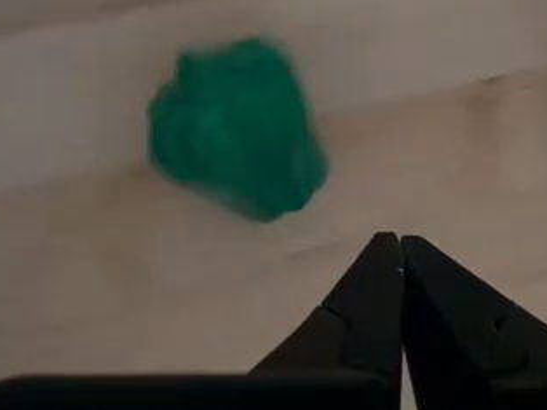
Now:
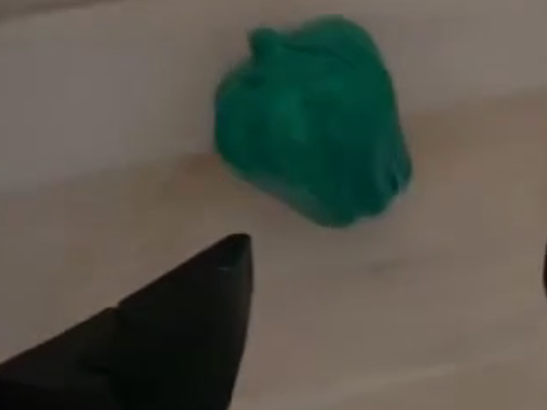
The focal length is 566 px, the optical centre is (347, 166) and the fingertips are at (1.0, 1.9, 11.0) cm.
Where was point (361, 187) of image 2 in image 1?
[282, 186]
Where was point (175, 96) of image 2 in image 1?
[115, 111]
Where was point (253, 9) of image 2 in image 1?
[183, 29]
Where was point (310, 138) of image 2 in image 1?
[234, 147]
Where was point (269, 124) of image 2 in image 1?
[196, 137]
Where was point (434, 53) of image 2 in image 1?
[349, 60]
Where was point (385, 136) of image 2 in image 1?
[301, 141]
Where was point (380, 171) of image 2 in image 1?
[298, 172]
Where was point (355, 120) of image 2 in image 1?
[272, 129]
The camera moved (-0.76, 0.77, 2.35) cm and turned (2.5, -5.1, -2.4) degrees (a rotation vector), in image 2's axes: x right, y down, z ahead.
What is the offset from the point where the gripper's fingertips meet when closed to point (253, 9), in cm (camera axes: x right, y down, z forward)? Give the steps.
Match in image 1: (183, 29)
Lens distortion: small
Corrected for the turn = (183, 29) rotated by (-2.5, 5.1, 2.4) degrees = (243, 52)
Parallax in y = 52 - 9 = 43 px
Pixels from centre = 52 - 166 = -114 px
Depth = (focal length * move down - pixels from centre * move ahead) / parallax = (566 * 0.77 - (-114) * 2.35) / 43 = (435.82 - (-267.9)) / 43 = 703.72 / 43 = 16.4 cm
Right of the camera = (x - centre x) * depth / focal length = (253 - 347) * 16.4 / 566 = -2.7 cm
Down from the camera = (y - centre y) * depth / focal length = (9 - 166) * 16.4 / 566 = -4.5 cm
From the fingertips = (right, down, depth) - fingertips = (-2.7, -4.5, 16.4) - (1.0, 1.9, 11.0) = (-3.7, -6.4, 5.4) cm
Between the fingers? no
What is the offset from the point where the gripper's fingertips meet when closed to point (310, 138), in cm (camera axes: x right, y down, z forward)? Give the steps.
Match in image 1: (234, 147)
Lens distortion: small
Corrected for the turn = (234, 147) rotated by (-2.5, 5.1, 2.4) degrees = (286, 168)
Parallax in y = 168 - 138 = 30 px
Pixels from centre = 168 - 166 = 2 px
Depth = (focal length * move down - pixels from centre * move ahead) / parallax = (566 * 0.77 - 2 * 2.35) / 30 = (435.82 - 4.7) / 30 = 431.12 / 30 = 14.4 cm
Right of the camera = (x - centre x) * depth / focal length = (310 - 347) * 14.4 / 566 = -0.9 cm
Down from the camera = (y - centre y) * depth / focal length = (138 - 166) * 14.4 / 566 = -0.7 cm
From the fingertips = (right, down, depth) - fingertips = (-0.9, -0.7, 14.4) - (1.0, 1.9, 11.0) = (-1.9, -2.6, 3.4) cm
Between the fingers? no
